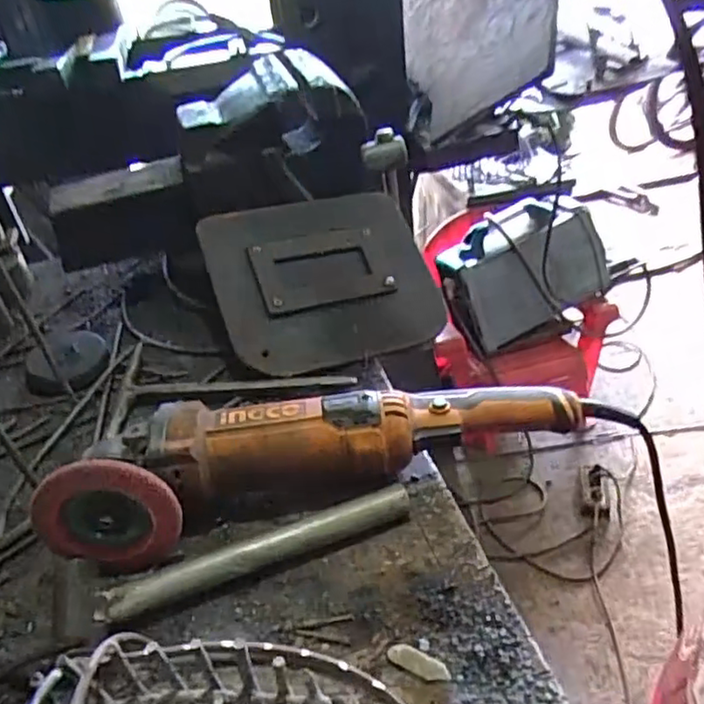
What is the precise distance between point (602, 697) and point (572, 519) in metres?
0.389

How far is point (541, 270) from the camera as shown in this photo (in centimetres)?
158.5

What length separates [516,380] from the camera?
164.5 centimetres

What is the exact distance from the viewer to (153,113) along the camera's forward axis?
1.270 meters

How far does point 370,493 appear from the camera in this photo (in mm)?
483

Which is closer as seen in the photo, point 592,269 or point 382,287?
point 382,287

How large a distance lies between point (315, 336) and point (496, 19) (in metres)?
0.860

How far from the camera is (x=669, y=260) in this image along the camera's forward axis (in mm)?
2388

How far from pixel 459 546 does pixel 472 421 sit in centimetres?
9.2

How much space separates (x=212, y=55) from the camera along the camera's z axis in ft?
4.036

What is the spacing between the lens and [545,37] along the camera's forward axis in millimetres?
1077

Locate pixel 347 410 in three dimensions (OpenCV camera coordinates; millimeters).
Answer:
(-3, 42, 475)

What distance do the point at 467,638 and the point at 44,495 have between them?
28.2cm

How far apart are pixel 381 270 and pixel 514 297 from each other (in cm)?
100.1

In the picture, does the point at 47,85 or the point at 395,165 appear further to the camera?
the point at 47,85

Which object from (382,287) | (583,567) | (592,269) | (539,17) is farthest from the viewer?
(592,269)

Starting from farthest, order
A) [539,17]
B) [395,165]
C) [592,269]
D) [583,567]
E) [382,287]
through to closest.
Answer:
[592,269] > [583,567] > [539,17] > [395,165] > [382,287]

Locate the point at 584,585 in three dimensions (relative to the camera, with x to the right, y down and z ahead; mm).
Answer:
(491, 493, 1381)

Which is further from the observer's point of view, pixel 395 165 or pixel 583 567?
pixel 583 567

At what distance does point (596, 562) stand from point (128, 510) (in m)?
1.238

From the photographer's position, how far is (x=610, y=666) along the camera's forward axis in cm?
123.3

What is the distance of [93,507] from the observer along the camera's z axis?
1.438ft

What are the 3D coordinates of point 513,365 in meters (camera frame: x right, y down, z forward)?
(0.400, 0.034, 1.627)
